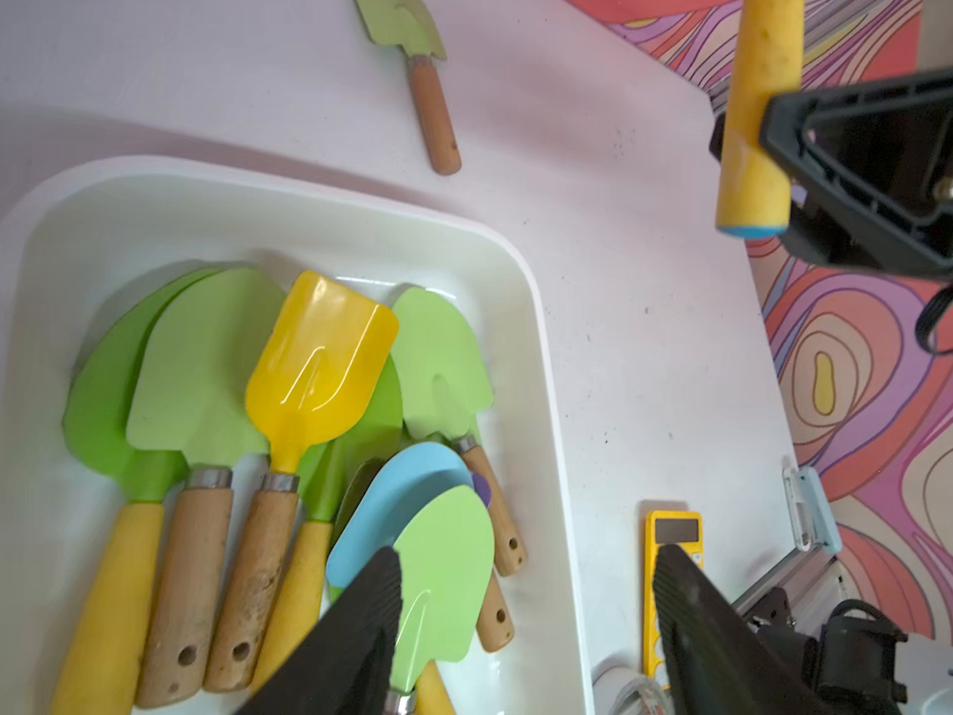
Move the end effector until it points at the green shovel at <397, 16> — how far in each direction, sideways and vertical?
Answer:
10.4 cm to the left and 15.0 cm up
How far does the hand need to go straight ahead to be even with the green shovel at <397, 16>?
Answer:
35.0 cm
